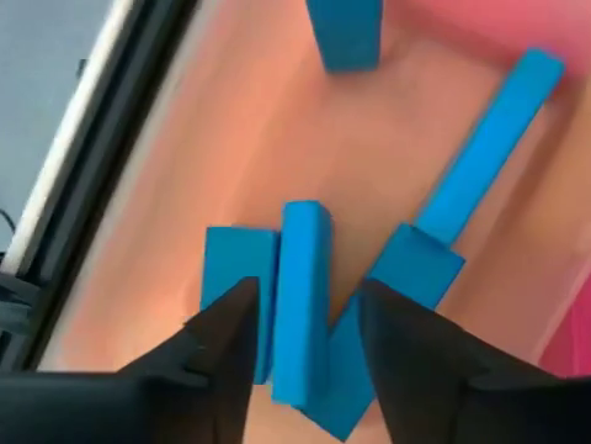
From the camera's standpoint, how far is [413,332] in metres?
0.07

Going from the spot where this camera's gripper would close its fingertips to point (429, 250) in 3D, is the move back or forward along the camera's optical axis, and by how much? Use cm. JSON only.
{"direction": "forward", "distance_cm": 4.3}

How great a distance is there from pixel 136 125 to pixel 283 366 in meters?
0.13

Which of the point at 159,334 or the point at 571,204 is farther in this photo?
the point at 159,334

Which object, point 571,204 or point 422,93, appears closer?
point 571,204

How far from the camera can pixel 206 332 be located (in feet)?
0.23

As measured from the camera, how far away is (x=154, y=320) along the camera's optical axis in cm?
18.7

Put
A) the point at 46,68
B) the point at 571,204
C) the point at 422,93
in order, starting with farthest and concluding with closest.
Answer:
the point at 46,68 > the point at 422,93 > the point at 571,204

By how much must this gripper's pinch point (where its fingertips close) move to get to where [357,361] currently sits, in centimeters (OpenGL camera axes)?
(2.0, -3.4, -4.7)

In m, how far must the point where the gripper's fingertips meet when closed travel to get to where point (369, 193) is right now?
0.08

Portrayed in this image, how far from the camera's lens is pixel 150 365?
0.193 feet

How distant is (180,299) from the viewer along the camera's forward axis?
190 millimetres

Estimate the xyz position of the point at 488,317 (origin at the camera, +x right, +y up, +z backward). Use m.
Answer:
(0.076, -0.038, -0.161)

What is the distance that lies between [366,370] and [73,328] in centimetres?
13.8

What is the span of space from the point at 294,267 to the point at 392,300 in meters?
0.07

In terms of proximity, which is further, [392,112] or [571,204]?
[392,112]

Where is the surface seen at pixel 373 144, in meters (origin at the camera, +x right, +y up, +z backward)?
(0.034, 0.034, -0.179)

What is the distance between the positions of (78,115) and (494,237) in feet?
0.62

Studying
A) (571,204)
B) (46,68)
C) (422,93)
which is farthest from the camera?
(46,68)

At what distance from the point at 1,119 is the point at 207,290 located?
1.47 meters

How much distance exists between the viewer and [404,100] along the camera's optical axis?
6.95 inches

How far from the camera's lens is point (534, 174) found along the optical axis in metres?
0.16

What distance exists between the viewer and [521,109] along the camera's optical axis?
0.14 meters

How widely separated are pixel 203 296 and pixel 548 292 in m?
0.13

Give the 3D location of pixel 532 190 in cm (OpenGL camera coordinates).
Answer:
(9.3, 1.2, -16.1)

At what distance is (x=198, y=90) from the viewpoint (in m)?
0.18

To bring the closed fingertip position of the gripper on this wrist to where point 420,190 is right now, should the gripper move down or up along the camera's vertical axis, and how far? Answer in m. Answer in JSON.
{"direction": "up", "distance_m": 0.034}
